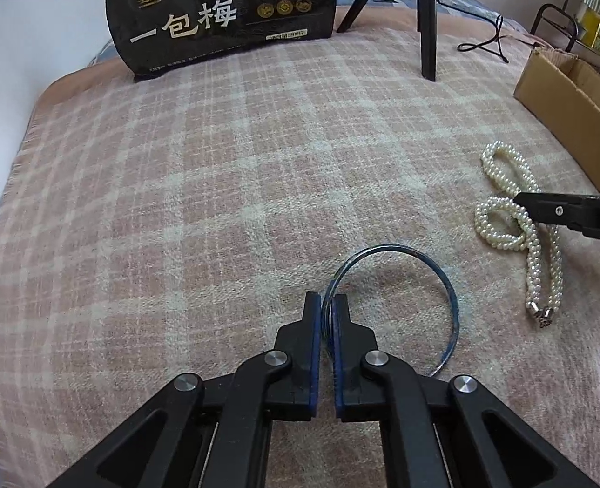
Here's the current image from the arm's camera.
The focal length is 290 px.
Depth estimate for the spot at pixel <292, 415>, please. Use a full sentence.
The camera's distance to the spot at pixel <292, 415> comes out to 0.070 metres.
Depth estimate for the spot at pixel <236, 188>, please. Use a full sentence.
The camera's distance to the spot at pixel <236, 188> comes out to 0.163 metres.
Depth estimate for the spot at pixel <441, 360>, please. Use a full sentence.
The camera's distance to the spot at pixel <441, 360> comes out to 0.116 metres.
Depth estimate for the spot at pixel <104, 294>, please. Use a full sentence.
The camera's distance to the spot at pixel <104, 294> comes out to 0.134 metres.
